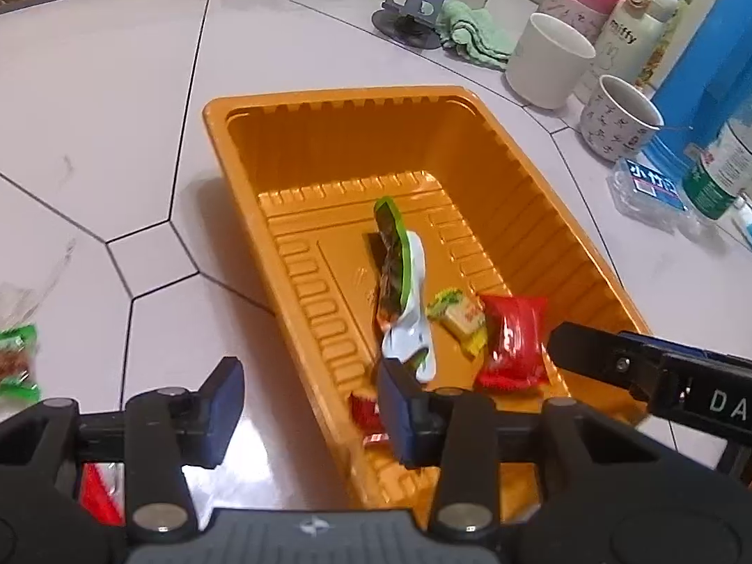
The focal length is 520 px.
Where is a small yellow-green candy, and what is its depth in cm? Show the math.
Position in the image: (458, 321)
Opposite edges: (436, 295), (486, 343)
Span in pixels = sqrt((486 - 436)^2 + (343 - 295)^2) = 69 px
Real span ≈ 4.5 cm
Depth = focal length * real span / span in pixels = 520 * 4.5 / 69 = 33.9 cm
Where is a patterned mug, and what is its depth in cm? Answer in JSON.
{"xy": [615, 115], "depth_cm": 45.4}
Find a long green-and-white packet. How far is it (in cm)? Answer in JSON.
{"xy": [399, 283], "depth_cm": 29.9}
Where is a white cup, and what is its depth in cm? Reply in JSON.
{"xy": [545, 60], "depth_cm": 48.2}
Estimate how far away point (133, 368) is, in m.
0.264
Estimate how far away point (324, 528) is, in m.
0.059
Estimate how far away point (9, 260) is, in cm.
28.2
